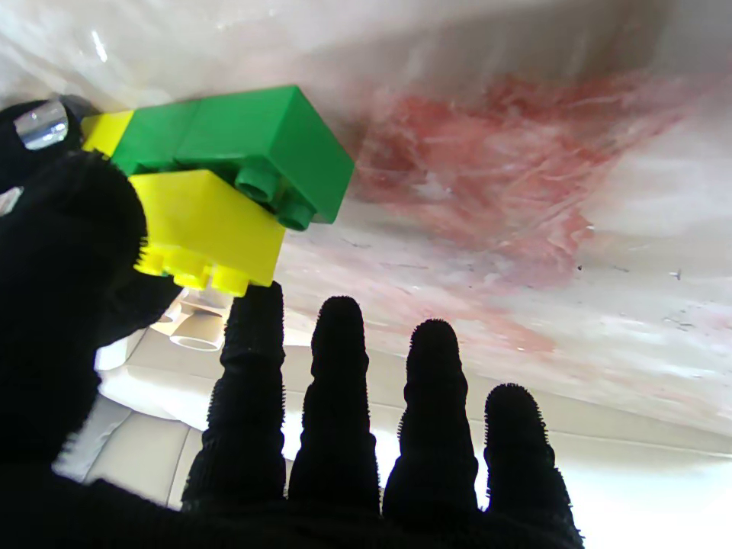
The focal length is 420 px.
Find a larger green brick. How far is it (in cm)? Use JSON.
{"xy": [258, 138], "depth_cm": 9.7}
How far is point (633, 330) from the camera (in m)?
0.18
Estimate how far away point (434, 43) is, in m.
0.08
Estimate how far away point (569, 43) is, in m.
0.07
